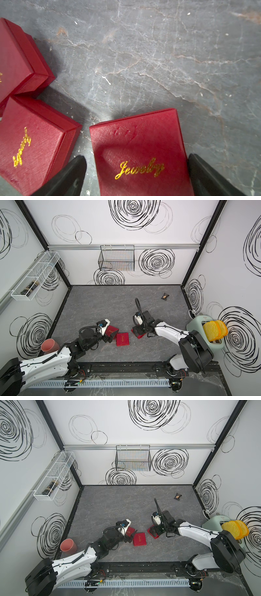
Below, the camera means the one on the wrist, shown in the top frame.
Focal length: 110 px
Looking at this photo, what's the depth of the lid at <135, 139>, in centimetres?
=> ~9.6 centimetres
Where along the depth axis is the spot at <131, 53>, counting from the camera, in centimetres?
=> ~13.8 centimetres
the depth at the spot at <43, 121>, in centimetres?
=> ~12.4 centimetres
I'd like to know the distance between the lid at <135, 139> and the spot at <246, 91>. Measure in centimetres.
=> ~12.3 centimetres
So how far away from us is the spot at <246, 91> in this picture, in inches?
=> ~4.2 inches
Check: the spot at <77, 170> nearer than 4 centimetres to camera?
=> Nope
